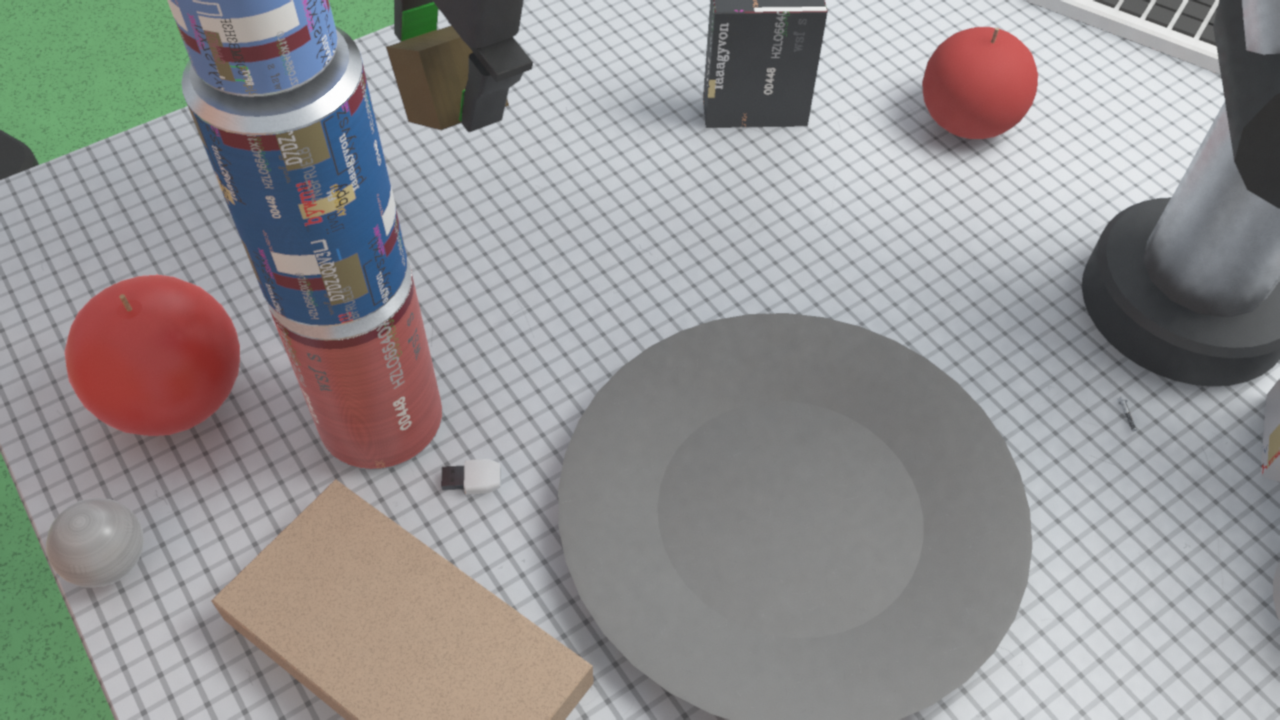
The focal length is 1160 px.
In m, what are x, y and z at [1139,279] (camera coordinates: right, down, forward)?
(0.278, -0.045, 0.648)

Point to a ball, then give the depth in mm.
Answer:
(94, 542), 542 mm

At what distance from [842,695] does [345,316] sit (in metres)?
0.280

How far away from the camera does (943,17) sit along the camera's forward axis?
83.4cm

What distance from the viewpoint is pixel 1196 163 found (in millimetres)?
596

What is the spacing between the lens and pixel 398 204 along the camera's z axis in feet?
2.366

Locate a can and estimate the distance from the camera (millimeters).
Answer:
(308, 190), 442 millimeters

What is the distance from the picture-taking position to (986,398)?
642 millimetres

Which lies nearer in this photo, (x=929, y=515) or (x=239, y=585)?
(x=239, y=585)

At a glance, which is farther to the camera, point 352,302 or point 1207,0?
point 1207,0

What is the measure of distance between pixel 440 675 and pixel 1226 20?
480 mm

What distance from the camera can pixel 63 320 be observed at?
0.665 m

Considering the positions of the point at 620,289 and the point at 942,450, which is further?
the point at 620,289

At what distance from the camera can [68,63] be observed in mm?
2002

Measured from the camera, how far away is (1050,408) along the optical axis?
63.9 centimetres

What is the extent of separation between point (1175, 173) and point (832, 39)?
244 mm

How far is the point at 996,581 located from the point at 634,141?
361 mm

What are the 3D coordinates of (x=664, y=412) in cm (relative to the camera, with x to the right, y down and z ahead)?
(1.3, 2.8, 62.2)

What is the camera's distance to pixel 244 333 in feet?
2.171
